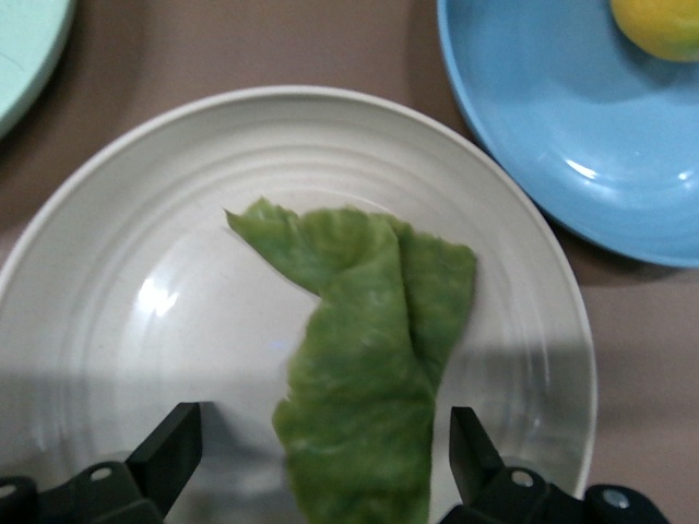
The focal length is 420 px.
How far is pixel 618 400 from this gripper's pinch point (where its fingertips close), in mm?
120

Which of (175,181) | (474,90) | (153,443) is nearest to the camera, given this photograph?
(153,443)

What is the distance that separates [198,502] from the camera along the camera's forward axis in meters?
0.14

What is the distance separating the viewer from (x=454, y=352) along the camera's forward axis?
161 mm

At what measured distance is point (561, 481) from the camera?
14.5cm

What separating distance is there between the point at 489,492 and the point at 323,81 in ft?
0.51

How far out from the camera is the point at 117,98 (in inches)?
6.17

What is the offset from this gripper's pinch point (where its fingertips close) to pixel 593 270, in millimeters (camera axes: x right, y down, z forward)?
(112, -61, 13)

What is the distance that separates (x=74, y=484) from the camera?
0.351 feet

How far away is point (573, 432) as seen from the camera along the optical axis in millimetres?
147

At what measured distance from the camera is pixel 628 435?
171 mm

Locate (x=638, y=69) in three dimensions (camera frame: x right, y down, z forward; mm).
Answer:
(128, -89, 189)

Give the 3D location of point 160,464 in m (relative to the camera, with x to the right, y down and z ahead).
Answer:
(-0.055, 0.057, 0.121)

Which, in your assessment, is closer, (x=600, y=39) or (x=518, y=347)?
(x=518, y=347)

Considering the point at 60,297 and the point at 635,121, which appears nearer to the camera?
the point at 60,297

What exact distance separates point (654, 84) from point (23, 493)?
26.9 centimetres

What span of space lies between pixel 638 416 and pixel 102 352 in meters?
0.21

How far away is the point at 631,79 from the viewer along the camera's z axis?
188mm

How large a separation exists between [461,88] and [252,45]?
8.5 centimetres

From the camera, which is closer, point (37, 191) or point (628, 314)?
point (37, 191)

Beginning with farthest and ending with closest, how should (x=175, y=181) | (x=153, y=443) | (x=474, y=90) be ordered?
1. (x=474, y=90)
2. (x=175, y=181)
3. (x=153, y=443)

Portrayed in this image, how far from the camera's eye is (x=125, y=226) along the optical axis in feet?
0.47

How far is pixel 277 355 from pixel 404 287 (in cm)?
5.2

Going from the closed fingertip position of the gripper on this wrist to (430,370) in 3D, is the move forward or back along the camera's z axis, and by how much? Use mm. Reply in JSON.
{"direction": "back", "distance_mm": 24}

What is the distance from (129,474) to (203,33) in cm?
15.7

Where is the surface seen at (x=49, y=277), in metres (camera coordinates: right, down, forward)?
(-0.095, 0.003, 0.132)

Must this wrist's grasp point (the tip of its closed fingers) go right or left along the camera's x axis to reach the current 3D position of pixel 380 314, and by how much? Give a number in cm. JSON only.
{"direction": "right", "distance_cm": 1.9}
